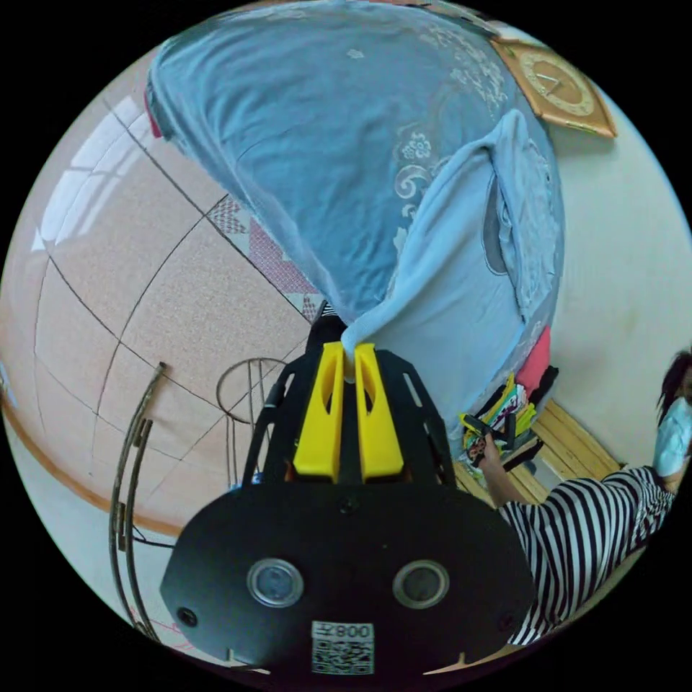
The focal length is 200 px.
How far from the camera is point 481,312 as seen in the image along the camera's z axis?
20.67 inches

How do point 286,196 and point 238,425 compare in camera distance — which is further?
point 238,425

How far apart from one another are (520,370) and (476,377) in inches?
30.39

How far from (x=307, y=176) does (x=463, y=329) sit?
1.712ft

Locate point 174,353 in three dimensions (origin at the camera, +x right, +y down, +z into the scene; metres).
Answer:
(-0.831, 0.008, 0.730)

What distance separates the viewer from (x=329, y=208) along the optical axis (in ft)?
0.786

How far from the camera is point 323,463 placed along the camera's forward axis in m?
0.063

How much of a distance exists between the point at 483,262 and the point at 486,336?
0.285 meters

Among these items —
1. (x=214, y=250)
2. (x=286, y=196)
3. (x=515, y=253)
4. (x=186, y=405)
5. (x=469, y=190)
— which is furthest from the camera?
(x=186, y=405)

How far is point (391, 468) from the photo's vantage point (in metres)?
0.061

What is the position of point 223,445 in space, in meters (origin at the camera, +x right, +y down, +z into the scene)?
(-0.875, 0.637, 1.131)

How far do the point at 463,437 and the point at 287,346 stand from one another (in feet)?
3.981

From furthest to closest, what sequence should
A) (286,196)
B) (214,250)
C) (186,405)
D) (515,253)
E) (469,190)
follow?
(186,405)
(214,250)
(515,253)
(469,190)
(286,196)

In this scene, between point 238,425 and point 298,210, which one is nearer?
point 298,210

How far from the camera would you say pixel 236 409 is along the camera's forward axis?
1.037m

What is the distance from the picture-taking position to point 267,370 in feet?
3.270

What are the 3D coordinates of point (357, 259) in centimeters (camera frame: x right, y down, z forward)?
(1.0, -14.6, 29.8)

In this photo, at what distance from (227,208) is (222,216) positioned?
0.035m

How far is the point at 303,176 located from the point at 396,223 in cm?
16.4

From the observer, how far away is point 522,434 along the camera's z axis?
93.5 cm

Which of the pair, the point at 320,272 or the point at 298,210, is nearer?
the point at 298,210

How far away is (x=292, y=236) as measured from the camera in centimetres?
28.8

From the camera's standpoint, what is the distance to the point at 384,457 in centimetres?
6.5
